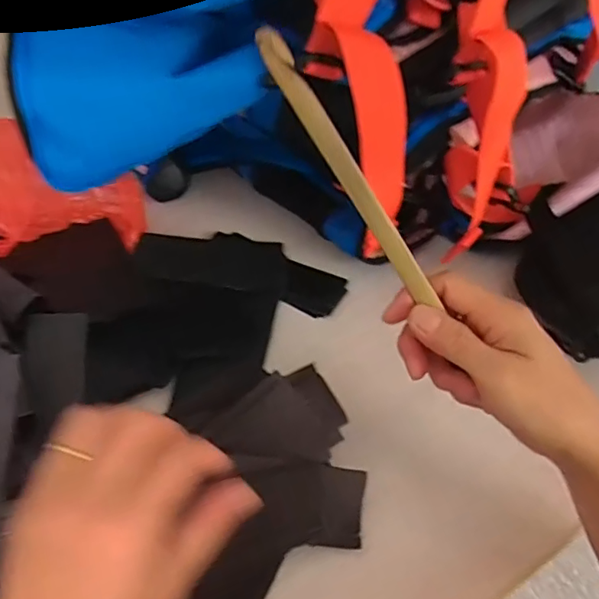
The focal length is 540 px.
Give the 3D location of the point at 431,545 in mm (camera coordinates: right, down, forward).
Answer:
(95, 178, 391)

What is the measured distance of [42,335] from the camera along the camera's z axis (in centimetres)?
44.1

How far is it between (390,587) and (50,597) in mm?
232

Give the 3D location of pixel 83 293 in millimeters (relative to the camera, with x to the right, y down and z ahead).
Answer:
(-200, -6, 501)

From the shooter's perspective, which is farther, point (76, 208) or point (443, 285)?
point (76, 208)

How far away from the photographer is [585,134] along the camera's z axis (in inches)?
25.45

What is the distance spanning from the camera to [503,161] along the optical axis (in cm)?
49.4

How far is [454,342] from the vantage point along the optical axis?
1.015ft

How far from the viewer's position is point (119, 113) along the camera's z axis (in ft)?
1.467

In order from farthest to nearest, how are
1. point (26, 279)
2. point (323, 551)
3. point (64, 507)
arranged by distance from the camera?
point (26, 279)
point (323, 551)
point (64, 507)

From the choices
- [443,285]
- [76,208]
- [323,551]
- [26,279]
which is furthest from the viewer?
[76,208]

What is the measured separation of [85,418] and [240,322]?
0.259 metres

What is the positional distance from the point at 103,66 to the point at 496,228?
411mm

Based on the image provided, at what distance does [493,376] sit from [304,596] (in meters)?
0.199

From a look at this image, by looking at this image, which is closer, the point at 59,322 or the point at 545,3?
the point at 59,322

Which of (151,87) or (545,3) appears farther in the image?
(545,3)

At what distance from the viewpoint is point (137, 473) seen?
0.243 metres

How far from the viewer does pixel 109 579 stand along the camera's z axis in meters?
0.221

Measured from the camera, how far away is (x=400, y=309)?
32.5cm

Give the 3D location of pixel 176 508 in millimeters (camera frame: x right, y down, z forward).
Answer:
(-55, 94, 244)

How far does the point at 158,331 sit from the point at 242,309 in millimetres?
80

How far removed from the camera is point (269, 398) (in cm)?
38.9

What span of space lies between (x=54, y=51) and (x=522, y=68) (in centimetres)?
36.4
